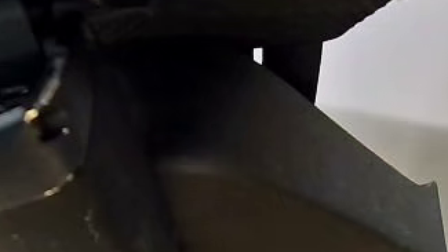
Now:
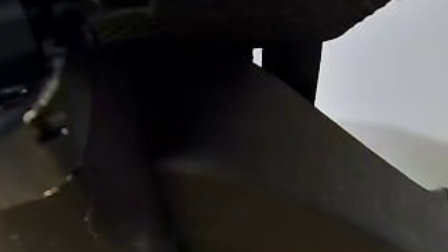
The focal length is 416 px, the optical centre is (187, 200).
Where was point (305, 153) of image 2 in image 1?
on the gripper
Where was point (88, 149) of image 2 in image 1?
on the gripper
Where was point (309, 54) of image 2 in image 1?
on the gripper
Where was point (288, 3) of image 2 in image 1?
on the gripper
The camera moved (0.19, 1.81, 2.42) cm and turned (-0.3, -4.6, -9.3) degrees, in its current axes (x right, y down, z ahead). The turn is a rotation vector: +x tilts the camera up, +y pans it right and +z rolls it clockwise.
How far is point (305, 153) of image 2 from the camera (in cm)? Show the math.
Match in image 1: it moves with the camera, so can't triangulate
Depth ≈ 9.7 cm
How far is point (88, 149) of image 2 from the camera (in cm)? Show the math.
Match in image 1: it moves with the camera, so can't triangulate
Depth ≈ 6.4 cm
